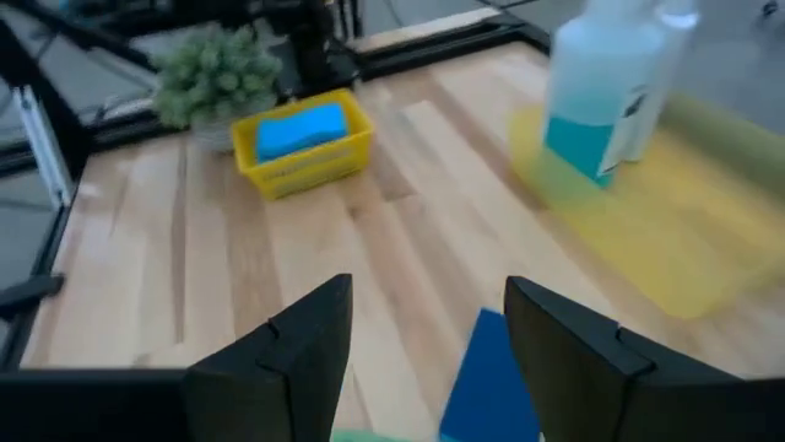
<question>Which side should I shove the white bottle seen at [606, 42] from, right or left, so it slides out of the frame across the closer side edge?</question>
<answer>left</answer>
<question>If a gradient fades the image to black at its bottom edge, which of the white bottle seen at [606, 42] or the sponge seen at [290, 134] would be dimmed more?</question>
<answer>the sponge</answer>
<question>If a marble started at the white bottle seen at [606, 42] and rolled straight toward the right edge of the photo, would it cross the photo's centre line?</question>
<answer>no</answer>
<question>If the two were slid sideways, each keeping its distance from the camera, until they overlapped in the picture, which of the white bottle seen at [606, 42] or the sponge seen at [290, 134] would be on top?</question>
<answer>the white bottle</answer>
<question>If you pan a magnifier downward starting at the photo's top edge, which of the sponge seen at [290, 134] or the white bottle seen at [606, 42] does it pass over first?</question>
<answer>the white bottle</answer>
